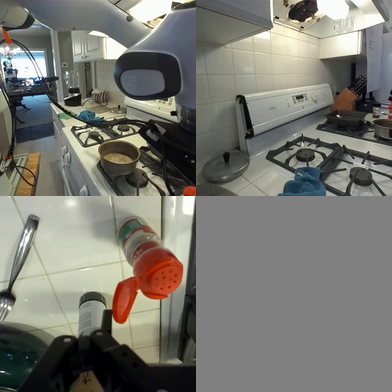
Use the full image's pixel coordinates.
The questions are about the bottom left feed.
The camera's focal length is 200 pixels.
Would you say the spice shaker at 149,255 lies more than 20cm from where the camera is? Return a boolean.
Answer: false
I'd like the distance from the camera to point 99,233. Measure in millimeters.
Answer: Roughly 263mm.
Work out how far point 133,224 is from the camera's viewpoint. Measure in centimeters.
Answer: Approximately 22.5cm.
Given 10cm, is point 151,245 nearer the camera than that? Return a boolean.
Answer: false
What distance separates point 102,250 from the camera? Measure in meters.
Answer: Around 0.279m.
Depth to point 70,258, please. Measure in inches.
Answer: About 11.3in from the camera.
